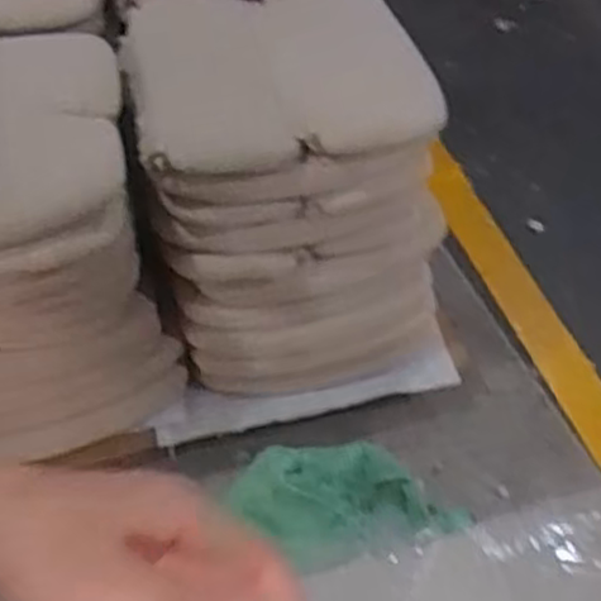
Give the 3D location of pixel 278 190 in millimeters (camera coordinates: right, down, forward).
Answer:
(-31, -160, 1250)

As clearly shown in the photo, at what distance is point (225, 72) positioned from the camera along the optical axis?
165.0 cm

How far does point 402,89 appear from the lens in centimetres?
162.4

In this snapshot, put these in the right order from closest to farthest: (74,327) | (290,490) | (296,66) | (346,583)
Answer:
(346,583) → (290,490) → (74,327) → (296,66)

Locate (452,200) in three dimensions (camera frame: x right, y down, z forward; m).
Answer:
(0.364, -0.241, 2.081)

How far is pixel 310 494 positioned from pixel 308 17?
94.6cm

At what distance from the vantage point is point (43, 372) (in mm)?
1370

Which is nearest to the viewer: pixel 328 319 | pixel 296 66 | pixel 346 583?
pixel 346 583

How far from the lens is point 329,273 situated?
1.431 m

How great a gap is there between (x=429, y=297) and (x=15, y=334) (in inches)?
28.34

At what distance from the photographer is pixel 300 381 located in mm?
1557

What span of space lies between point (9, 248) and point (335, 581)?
0.629m

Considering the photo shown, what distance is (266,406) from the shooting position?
1554mm

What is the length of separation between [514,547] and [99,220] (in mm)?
640

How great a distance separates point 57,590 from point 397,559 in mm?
376

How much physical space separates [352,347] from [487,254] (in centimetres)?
68.6

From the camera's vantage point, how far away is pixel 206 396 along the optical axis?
1539 millimetres

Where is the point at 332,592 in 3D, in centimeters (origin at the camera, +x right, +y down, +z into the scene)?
(2.2, 20.6, 66.2)

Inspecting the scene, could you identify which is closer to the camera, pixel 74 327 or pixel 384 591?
pixel 384 591

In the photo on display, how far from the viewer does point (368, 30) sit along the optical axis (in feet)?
5.061

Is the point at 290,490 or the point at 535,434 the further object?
the point at 535,434

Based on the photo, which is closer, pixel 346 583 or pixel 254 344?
pixel 346 583

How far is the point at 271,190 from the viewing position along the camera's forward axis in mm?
1249
